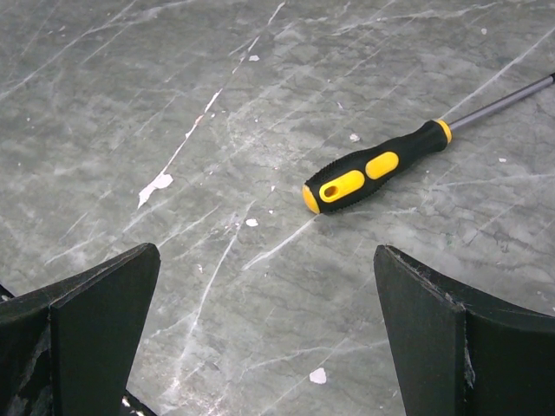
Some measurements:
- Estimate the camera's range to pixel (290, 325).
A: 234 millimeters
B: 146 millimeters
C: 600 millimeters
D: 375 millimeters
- A: 234 millimeters
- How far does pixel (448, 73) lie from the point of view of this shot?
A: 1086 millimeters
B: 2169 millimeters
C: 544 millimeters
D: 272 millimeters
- D: 272 millimeters
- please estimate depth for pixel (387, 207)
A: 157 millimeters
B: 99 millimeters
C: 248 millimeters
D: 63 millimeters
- C: 248 millimeters
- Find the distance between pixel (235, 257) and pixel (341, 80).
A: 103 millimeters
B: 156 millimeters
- B: 156 millimeters
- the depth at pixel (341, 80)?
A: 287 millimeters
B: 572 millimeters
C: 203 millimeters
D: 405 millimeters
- A: 287 millimeters
